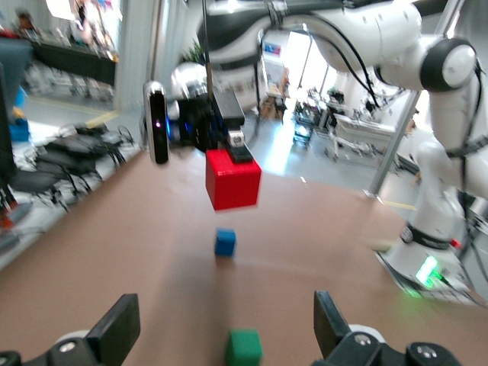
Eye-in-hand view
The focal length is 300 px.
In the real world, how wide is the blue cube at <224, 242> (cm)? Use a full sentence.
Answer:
Width-wise, the blue cube at <224, 242> comes in at 5.1 cm.
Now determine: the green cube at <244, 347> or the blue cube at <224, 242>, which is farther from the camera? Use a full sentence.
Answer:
From the camera's viewpoint, the farther of the green cube at <244, 347> and the blue cube at <224, 242> is the blue cube.
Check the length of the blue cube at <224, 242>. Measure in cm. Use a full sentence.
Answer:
A ruler laid along the blue cube at <224, 242> would read about 7.7 cm.
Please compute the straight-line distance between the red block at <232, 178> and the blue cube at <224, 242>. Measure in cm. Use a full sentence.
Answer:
distance from the red block to the blue cube at <224, 242> is roughly 50.3 cm
